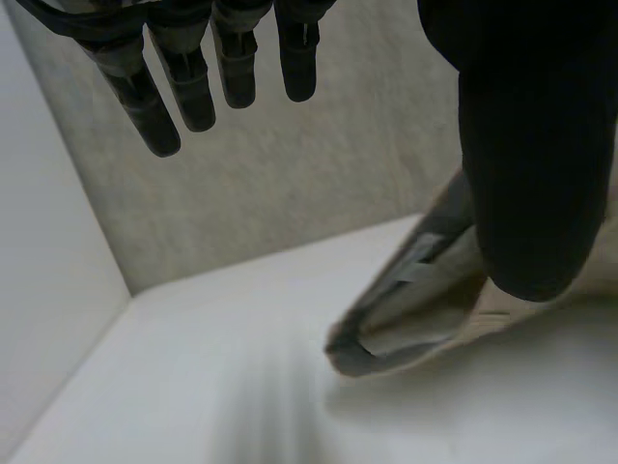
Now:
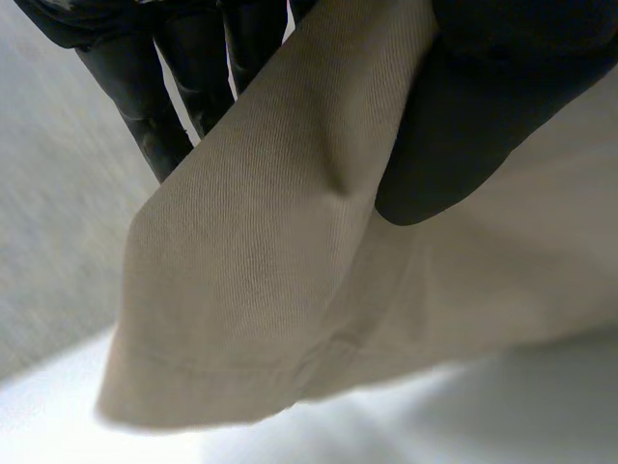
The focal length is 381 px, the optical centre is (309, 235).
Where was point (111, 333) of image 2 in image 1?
[300, 248]
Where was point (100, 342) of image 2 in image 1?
[293, 254]
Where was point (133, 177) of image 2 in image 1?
[340, 128]
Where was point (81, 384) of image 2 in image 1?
[285, 280]
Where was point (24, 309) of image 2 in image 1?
[247, 217]
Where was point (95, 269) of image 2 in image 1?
[298, 197]
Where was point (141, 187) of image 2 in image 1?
[344, 137]
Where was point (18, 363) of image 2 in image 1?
[237, 254]
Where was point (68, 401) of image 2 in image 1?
[278, 290]
